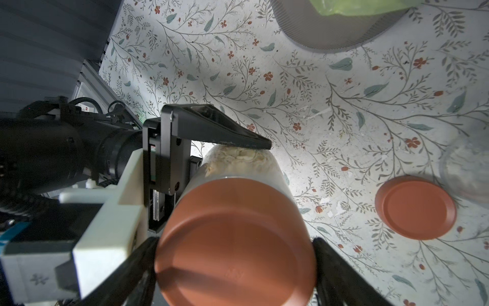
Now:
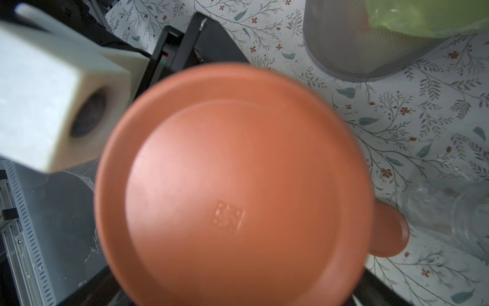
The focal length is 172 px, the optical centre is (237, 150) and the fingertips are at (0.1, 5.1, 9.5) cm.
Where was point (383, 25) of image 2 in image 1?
[336, 13]
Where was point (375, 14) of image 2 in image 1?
[322, 5]
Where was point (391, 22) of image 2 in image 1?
[341, 8]
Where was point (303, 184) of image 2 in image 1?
out of view
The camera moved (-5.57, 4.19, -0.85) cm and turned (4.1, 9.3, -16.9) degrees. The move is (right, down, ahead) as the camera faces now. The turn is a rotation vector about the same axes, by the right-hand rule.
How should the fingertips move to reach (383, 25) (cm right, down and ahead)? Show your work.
Same point in image 1: (336, 13)
Lens distortion: small
Corrected for the turn = (336, 13) rotated by (-4.1, -9.3, 16.9) degrees = (327, 68)
Parallax in x = 327 - 383 = -56 px
Pixels from centre = 327 - 237 = 90 px
Depth = (focal length · move right - pixels from centre · move ahead) / parallax = (172 · (-5.57) - 90 · (-0.85)) / (-56) = (-958.04 - (-76.5)) / (-56) = -881.54 / (-56) = 15.7 cm
Right of the camera ≈ 13.5 cm
Down from the camera ≈ -10.6 cm
From the fingertips = (right, down, depth) - fingertips = (13.5, -10.6, 15.7) - (0.1, 5.1, 9.5) = (13.4, -15.7, 6.2) cm
Between the fingers? no
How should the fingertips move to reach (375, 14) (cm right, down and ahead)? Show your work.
Same point in image 1: (322, 5)
Lens distortion: small
Corrected for the turn = (322, 5) rotated by (-4.1, -9.3, 16.9) degrees = (318, 57)
Parallax in x = 318 - 375 = -57 px
Pixels from centre = 318 - 237 = 81 px
Depth = (focal length · move right - pixels from centre · move ahead) / parallax = (172 · (-5.57) - 81 · (-0.85)) / (-57) = (-958.04 - (-68.85)) / (-57) = -889.19 / (-57) = 15.6 cm
Right of the camera ≈ 12.6 cm
Down from the camera ≈ -11.5 cm
From the fingertips = (right, down, depth) - fingertips = (12.6, -11.5, 15.6) - (0.1, 5.1, 9.5) = (12.5, -16.6, 6.1) cm
Between the fingers? no
